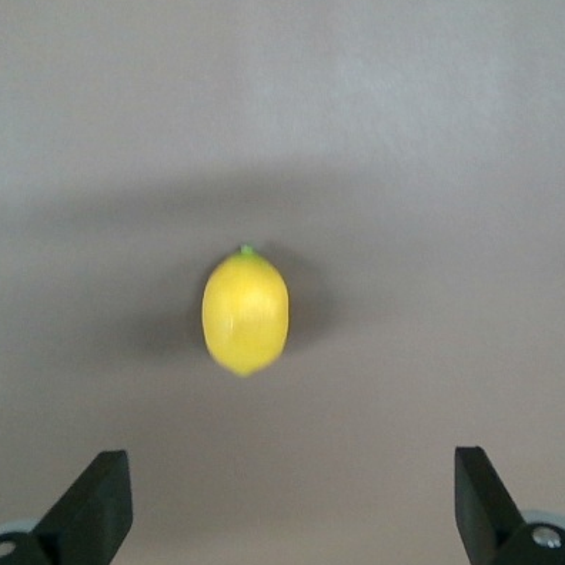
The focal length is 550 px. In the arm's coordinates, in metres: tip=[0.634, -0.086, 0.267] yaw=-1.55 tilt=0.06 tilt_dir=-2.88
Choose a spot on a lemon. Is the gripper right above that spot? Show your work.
Lemon: pixel (246, 296)
Where the gripper would land: (307, 269)
Error right in the picture ~ -0.041 m
Error up in the picture ~ -0.006 m
Picture right, in the arm's axes = (cos(yaw), sin(yaw)) = (cos(-1.55), sin(-1.55)) = (0.021, -1.000)
Picture up, in the arm's axes = (-sin(yaw), cos(yaw)) = (1.000, 0.021)
Move = error right * picture right + error up * picture up = -0.041 * (0.021, -1.000) + (-0.006) * (1.000, 0.021) = (-0.007, 0.041) m
Goal = tip + move = (0.634, -0.086) + (-0.007, 0.041) = (0.627, -0.045) m
Distance to move = sqrt((-0.007)**2 + 0.041**2) = 0.042 m
Lined up (within 0.02 m)? 0.042 >= 0.02, so no
